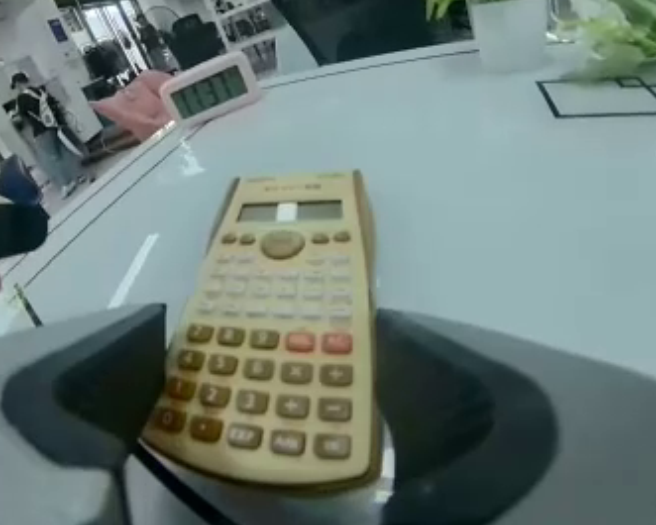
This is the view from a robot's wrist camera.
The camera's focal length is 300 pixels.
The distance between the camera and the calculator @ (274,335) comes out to 0.101 m.
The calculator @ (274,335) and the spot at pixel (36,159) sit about 4.560 m from each other.
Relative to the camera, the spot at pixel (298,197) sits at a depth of 0.121 m.
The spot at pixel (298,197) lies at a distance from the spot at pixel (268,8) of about 3.557 m.
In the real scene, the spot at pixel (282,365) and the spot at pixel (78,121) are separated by 5.056 m, point to point.
